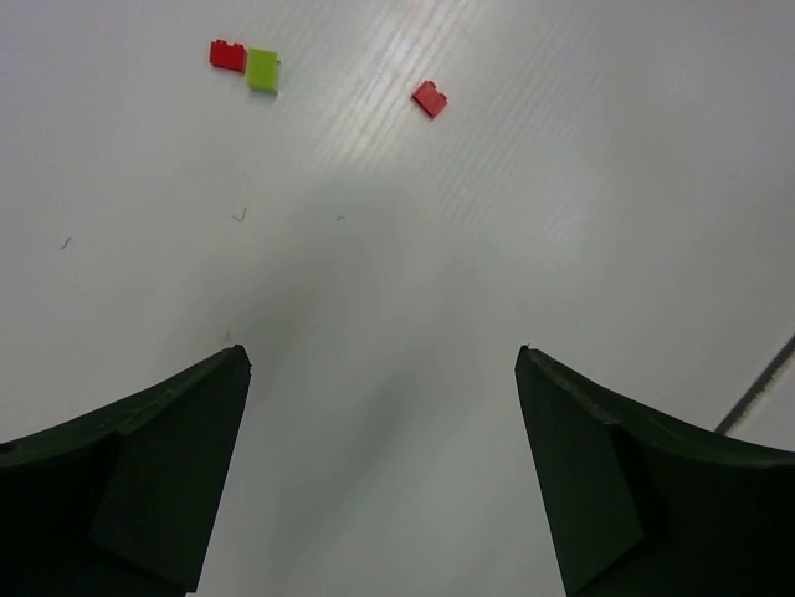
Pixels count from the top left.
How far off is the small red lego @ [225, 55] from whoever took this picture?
~9.0 in.
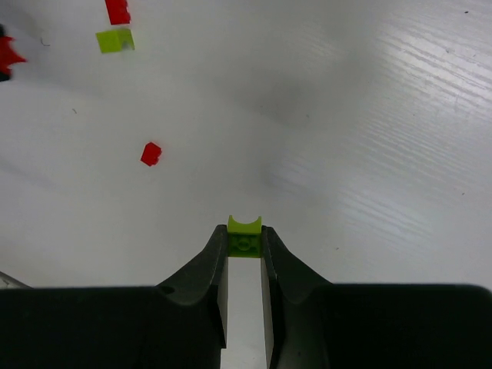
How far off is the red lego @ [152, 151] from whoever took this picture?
~9.3 in.
